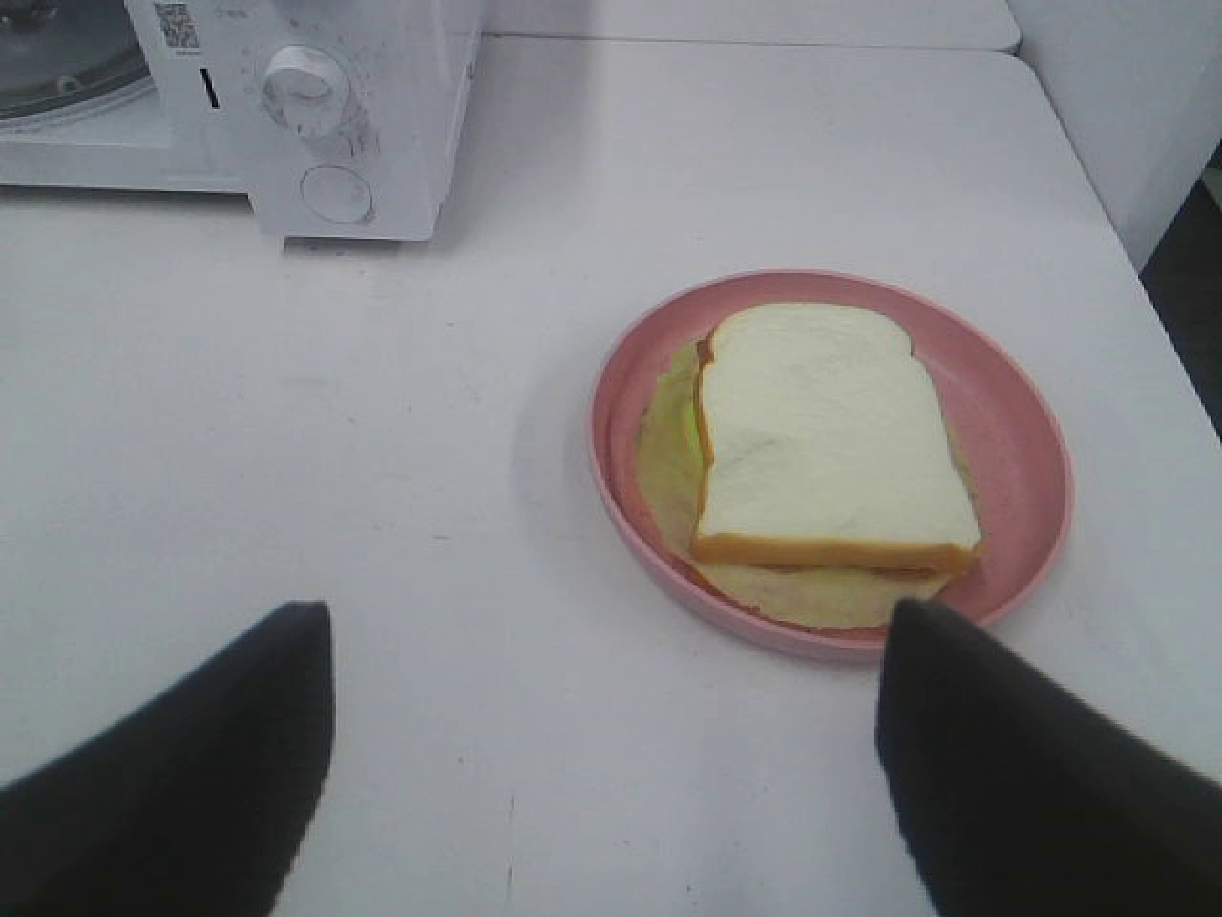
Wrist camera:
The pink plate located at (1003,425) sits 45 cm from the camera.
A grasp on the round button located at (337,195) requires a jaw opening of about 4 cm.
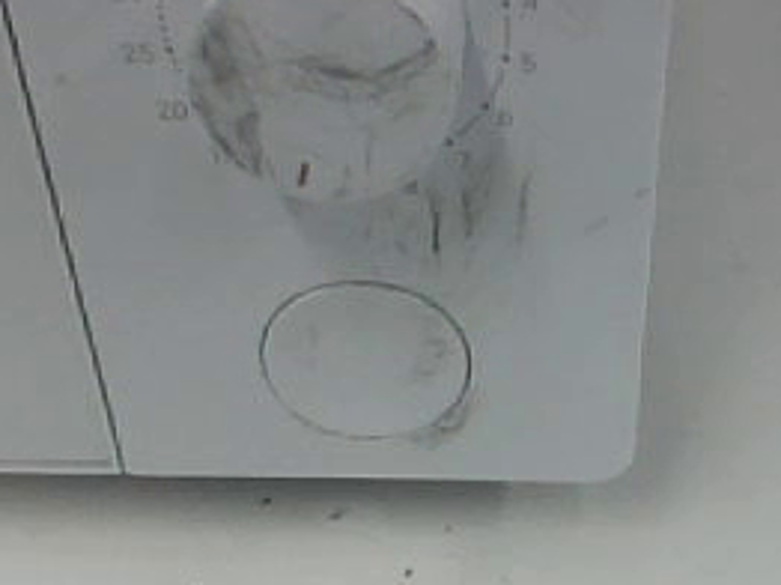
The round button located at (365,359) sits 25 cm from the camera.
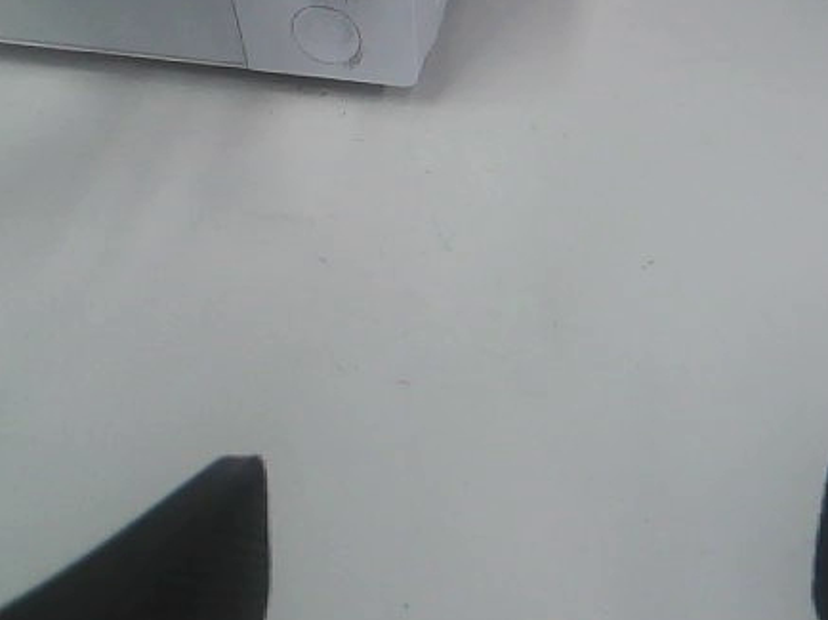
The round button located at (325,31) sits 49 cm from the camera.
